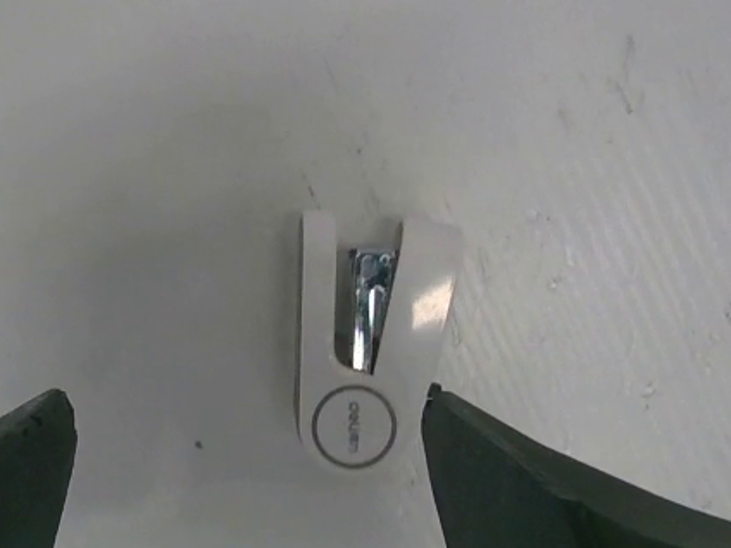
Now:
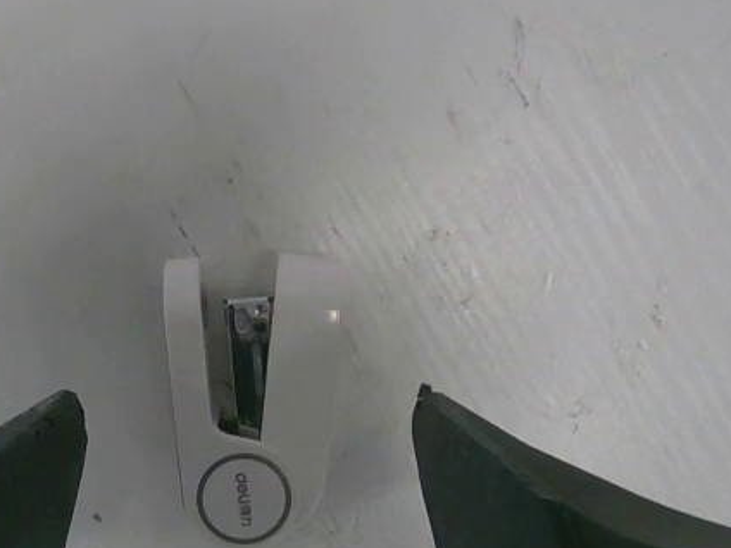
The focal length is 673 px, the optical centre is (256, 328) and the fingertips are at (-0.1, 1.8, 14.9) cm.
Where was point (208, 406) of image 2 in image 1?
[331, 339]
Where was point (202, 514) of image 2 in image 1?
[315, 437]
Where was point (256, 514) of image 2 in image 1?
[363, 441]
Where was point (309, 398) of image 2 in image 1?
[420, 343]
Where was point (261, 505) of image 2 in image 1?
[368, 434]
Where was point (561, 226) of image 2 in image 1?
[650, 223]
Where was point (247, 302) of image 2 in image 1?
[375, 252]
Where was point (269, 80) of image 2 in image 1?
[403, 67]
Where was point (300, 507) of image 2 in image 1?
[404, 438]
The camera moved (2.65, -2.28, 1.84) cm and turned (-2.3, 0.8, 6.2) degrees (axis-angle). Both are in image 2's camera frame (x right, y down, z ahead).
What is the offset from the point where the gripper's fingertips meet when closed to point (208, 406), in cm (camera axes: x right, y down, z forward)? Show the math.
Match in image 1: (331, 339)
Lens distortion: small
Without the rotation = (331, 339) rotated by (2.3, -0.8, -6.2) degrees = (321, 304)
Disparity in x = 321 - 208 = 113 px
Pixels from centre = 321 - 256 = 65 px
Depth = (focal length × move right - pixels from centre × move ahead) / disparity = (673 × 2.65 - 65 × 1.84) / 113 = (1783.45 - 119.6) / 113 = 1663.85 / 113 = 14.7 cm
Right of the camera = (x - centre x) × depth / focal length = (208 - 256) × 14.7 / 673 = -1.0 cm
Down from the camera = (y - centre y) × depth / focal length = (406 - 328) × 14.7 / 673 = 1.7 cm
Offset = (right, down, depth) - fingertips = (-1.0, 1.7, 14.7) - (-0.1, 1.8, 14.9) = (-0.9, -0.1, -0.2) cm
Between the fingers? yes
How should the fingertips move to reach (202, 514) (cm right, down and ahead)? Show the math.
Match in image 1: (315, 437)
Lens distortion: small
Without the rotation = (315, 437) rotated by (2.3, -0.8, -6.2) degrees = (315, 403)
Disparity in x = 315 - 202 = 113 px
Pixels from centre = 315 - 256 = 59 px
Depth = (focal length × move right - pixels from centre × move ahead) / disparity = (673 × 2.65 - 59 × 1.84) / 113 = (1783.45 - 108.56) / 113 = 1674.89 / 113 = 14.8 cm
Right of the camera = (x - centre x) × depth / focal length = (202 - 256) × 14.8 / 673 = -1.2 cm
Down from the camera = (y - centre y) × depth / focal length = (514 - 328) × 14.8 / 673 = 4.1 cm
Offset = (right, down, depth) - fingertips = (-1.2, 4.1, 14.8) - (-0.1, 1.8, 14.9) = (-1.1, 2.3, -0.1) cm
Between the fingers? maybe
